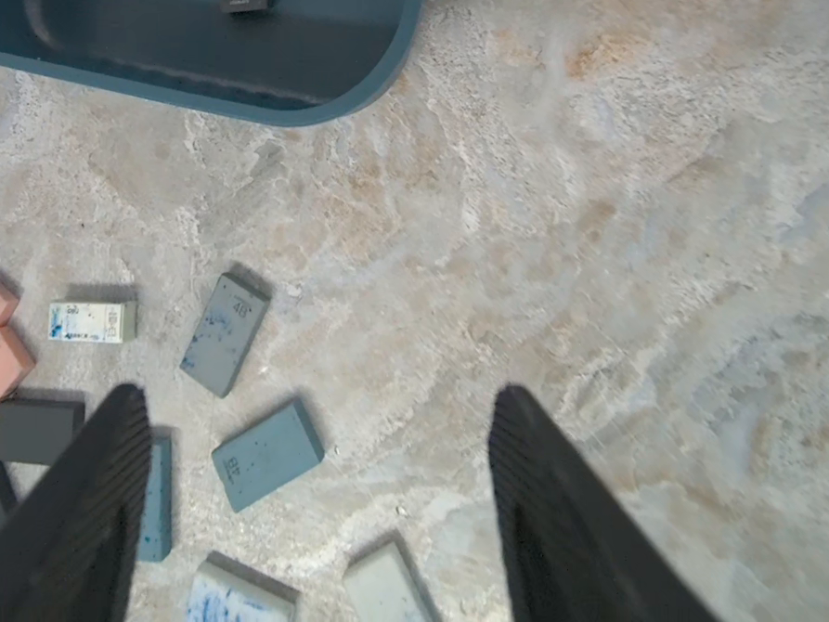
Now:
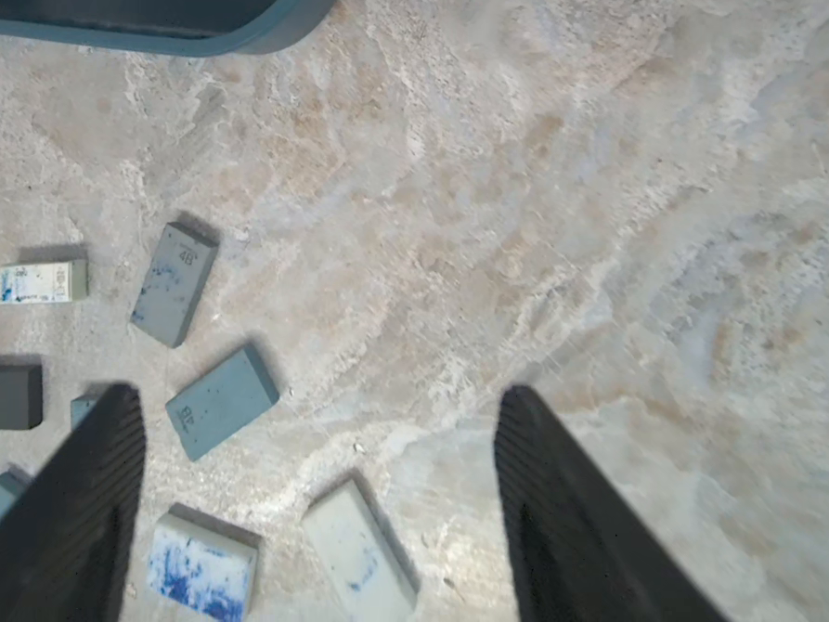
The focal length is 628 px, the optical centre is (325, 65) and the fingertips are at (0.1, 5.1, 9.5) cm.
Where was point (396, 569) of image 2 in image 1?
out of view
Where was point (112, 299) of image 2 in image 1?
[161, 343]
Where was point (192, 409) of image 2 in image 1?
[239, 461]
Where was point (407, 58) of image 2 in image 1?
[465, 134]
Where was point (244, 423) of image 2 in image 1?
[289, 478]
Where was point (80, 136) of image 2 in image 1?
[136, 178]
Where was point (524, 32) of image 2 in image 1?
[580, 119]
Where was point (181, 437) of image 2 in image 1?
[225, 487]
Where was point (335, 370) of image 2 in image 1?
[381, 432]
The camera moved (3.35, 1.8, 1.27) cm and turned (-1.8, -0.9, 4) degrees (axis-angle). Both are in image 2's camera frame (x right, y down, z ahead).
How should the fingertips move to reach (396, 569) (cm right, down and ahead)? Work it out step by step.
Match in image 1: out of view, so can't triangulate
Estimated depth ≈ 23.7 cm
Right of the camera ≈ 2.7 cm
Down from the camera ≈ 17.8 cm
From the fingertips = (right, down, depth) - fingertips = (2.7, 17.8, 23.7) - (0.1, 5.1, 9.5) = (2.6, 12.7, 14.2) cm
Between the fingers? no
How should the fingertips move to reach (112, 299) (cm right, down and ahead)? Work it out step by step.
Match in image 1: (161, 343)
Lens distortion: small
Without the rotation = (161, 343) rotated by (1.8, 0.9, -4) degrees = (192, 329)
Disparity in x = 192 - 112 = 80 px
Pixels from centre = 192 - 325 = -133 px
Depth = (focal length × move right - pixels from centre × move ahead) / disparity = (628 × 3.35 - (-133) × 1.27) / 80 = (2103.8 - (-168.91)) / 80 = 2272.71 / 80 = 28.4 cm
Right of the camera ≈ -9.6 cm
Down from the camera ≈ 9.9 cm
From the fingertips = (right, down, depth) - fingertips = (-9.6, 9.9, 28.4) - (0.1, 5.1, 9.5) = (-9.7, 4.8, 18.9) cm
Between the fingers? no
